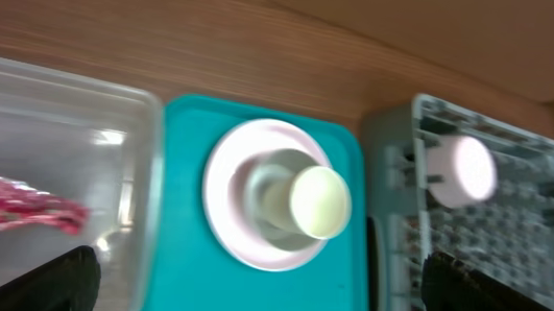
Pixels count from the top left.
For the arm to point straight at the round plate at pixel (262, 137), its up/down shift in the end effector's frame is 11.4 cm down.
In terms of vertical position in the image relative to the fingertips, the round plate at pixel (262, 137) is further up.
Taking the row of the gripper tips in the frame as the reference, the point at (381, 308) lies below it.
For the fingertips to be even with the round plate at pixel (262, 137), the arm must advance 33.2 cm.
